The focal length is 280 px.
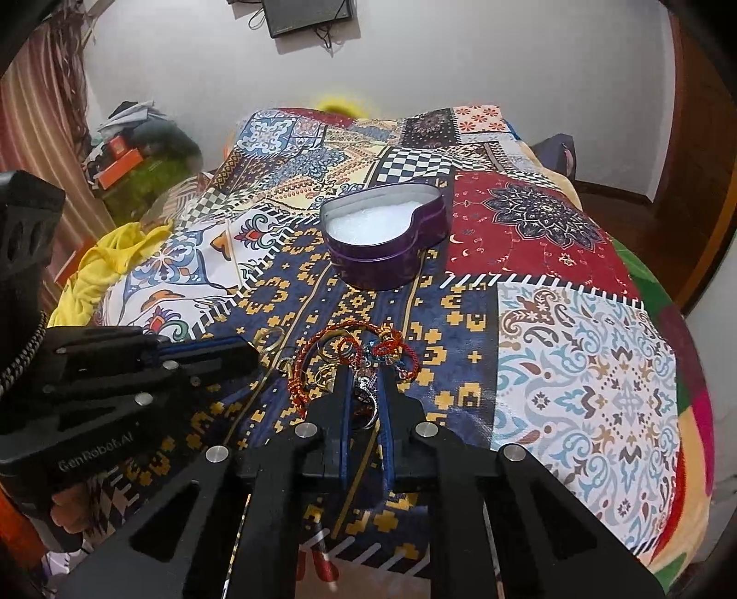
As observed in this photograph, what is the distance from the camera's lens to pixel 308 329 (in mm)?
175

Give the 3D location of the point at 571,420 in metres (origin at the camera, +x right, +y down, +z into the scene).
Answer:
(0.093, 0.050, 0.091)

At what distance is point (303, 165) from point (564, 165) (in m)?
1.243

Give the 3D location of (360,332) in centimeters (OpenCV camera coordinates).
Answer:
(0.1, 1.6, 16.5)

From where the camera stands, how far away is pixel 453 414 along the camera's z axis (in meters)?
0.115

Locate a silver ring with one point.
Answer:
(366, 406)

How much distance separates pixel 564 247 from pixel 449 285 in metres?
0.100

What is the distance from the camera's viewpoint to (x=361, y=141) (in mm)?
528

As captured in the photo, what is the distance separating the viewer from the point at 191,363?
112 millimetres

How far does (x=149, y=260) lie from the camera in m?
0.220

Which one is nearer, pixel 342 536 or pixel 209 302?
pixel 342 536

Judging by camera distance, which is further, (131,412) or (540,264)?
(540,264)

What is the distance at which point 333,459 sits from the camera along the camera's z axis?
69 mm

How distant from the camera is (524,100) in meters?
0.945

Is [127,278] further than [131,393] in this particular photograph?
Yes

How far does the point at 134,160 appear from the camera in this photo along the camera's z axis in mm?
1017

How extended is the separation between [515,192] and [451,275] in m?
0.140

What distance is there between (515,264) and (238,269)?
0.735ft
